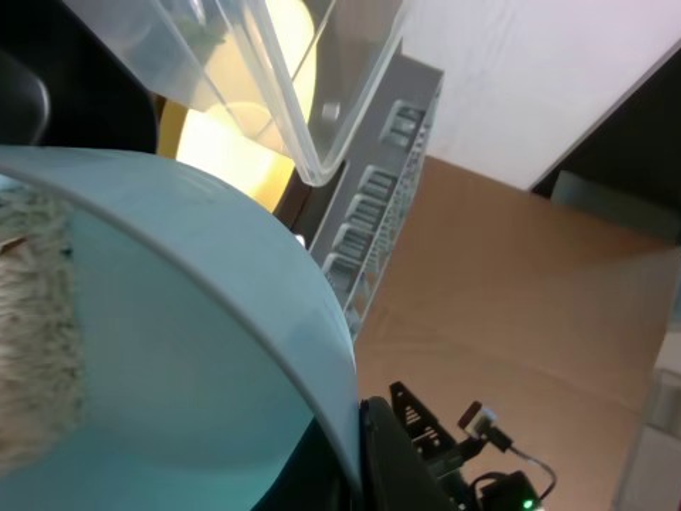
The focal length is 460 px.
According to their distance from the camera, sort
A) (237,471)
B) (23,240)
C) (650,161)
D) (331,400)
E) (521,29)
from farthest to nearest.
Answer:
1. (650,161)
2. (521,29)
3. (237,471)
4. (23,240)
5. (331,400)

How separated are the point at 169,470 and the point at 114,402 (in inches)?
1.03

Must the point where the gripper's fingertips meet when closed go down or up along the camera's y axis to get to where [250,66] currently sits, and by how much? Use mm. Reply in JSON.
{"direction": "up", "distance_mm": 83}

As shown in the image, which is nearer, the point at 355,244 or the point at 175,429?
the point at 175,429

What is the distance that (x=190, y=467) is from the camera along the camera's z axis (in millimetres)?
136

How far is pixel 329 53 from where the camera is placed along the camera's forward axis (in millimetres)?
202

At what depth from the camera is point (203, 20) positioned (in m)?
0.111

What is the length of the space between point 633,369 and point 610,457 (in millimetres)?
206

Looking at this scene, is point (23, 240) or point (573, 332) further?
point (573, 332)

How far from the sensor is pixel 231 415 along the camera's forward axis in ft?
0.436

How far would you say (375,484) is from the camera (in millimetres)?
59

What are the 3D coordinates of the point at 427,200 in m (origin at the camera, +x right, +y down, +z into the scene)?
(0.222, -0.139, 1.170)

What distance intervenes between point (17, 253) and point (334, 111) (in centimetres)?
12.8

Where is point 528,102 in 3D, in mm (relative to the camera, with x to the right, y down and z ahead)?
(328, -266, 795)

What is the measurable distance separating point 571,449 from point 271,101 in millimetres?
1162

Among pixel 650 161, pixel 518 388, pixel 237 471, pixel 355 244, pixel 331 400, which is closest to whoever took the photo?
pixel 331 400

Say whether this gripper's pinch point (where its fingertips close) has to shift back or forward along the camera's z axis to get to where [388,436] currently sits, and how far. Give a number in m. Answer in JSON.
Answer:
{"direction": "back", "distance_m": 0.023}

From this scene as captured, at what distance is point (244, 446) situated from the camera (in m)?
0.132

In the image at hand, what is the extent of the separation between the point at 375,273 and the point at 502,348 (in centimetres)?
37.1

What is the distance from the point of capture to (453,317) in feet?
3.656

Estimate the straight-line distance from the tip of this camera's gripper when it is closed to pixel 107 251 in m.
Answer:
0.076

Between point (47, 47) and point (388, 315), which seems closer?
point (47, 47)

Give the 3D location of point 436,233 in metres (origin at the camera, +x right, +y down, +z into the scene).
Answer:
(0.240, -0.055, 1.152)

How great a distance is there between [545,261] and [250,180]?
0.935m

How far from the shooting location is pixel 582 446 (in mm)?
1032

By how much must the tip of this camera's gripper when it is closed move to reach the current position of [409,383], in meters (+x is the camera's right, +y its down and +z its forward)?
(0.163, 0.272, 0.999)

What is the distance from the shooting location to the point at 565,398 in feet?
3.459
